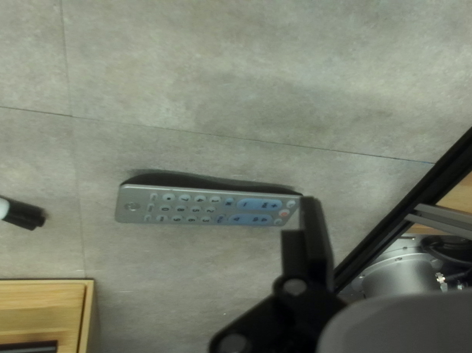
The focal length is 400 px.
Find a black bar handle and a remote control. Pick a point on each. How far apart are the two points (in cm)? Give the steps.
Black bar handle: at (26, 349), depth ≈ 35.8 cm
Remote control: at (163, 198), depth ≈ 30.3 cm
Offset in the image plane ≈ 19.4 cm
Depth offset = 35.8 - 30.3 = 5.5 cm
Total distance = √(offset in the image plane² + depth offset²) = √(19.4² + 5.5²) = 20.2 cm
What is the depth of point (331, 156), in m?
0.336
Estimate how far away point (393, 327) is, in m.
0.078
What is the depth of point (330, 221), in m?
0.427
